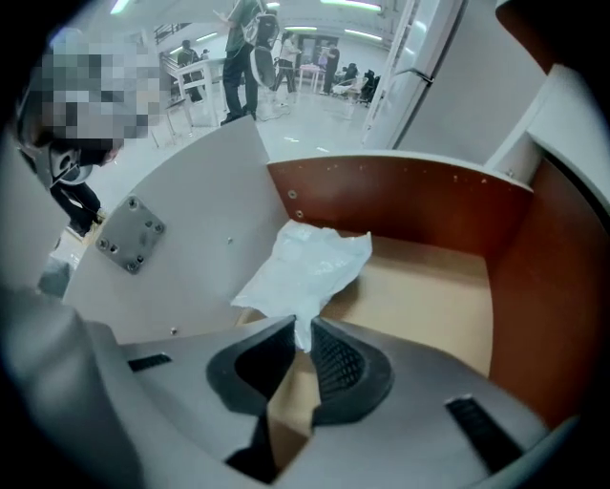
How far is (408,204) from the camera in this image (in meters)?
0.119

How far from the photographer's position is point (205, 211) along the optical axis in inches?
4.11

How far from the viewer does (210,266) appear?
0.114m

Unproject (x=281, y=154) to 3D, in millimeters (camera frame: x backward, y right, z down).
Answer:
(-1136, -210, -791)

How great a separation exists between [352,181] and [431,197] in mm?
75

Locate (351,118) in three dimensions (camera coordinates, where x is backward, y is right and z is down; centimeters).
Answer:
(-197.3, 80.6, -218.5)

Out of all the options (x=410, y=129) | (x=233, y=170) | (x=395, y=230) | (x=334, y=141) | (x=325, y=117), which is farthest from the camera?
(x=325, y=117)

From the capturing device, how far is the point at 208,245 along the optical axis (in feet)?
0.363

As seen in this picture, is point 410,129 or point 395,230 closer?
point 395,230

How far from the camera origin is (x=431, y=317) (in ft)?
0.335

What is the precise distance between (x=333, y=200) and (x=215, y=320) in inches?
7.05

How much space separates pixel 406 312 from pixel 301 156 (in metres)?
0.187

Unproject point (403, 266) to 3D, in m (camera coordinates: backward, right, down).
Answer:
(-0.138, 0.107, 0.024)

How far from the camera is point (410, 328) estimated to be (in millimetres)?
104

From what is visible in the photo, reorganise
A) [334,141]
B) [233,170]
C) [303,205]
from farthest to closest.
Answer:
[334,141], [303,205], [233,170]

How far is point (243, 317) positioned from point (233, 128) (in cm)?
19.8

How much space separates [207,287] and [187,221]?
6.0 cm

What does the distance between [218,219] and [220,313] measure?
3.68 inches

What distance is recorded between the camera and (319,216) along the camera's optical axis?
18.5 cm

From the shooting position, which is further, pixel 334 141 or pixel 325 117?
pixel 325 117

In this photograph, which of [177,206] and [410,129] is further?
[410,129]

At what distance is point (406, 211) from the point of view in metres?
0.126

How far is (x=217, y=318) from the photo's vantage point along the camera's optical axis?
0.123m
